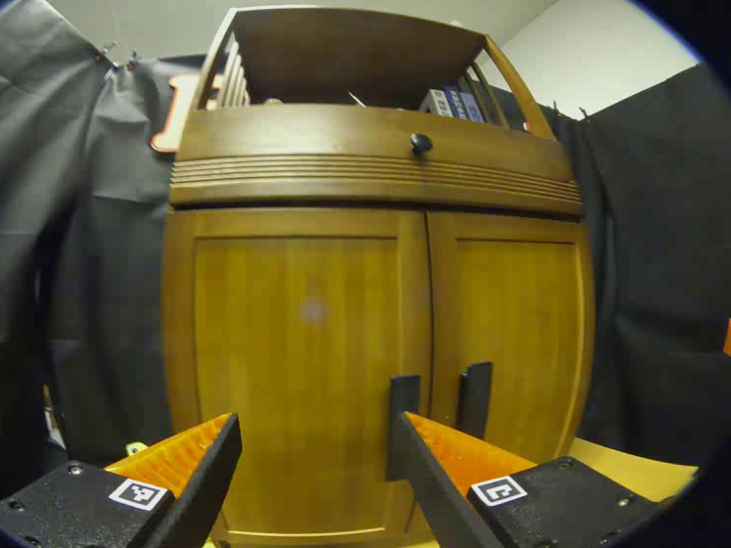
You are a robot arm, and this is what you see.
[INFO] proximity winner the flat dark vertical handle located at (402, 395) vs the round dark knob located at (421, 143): the flat dark vertical handle
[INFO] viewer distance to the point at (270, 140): 12 inches
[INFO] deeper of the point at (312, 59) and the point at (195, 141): the point at (312, 59)
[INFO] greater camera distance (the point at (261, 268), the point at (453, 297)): the point at (453, 297)
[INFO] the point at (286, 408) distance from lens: 10 inches
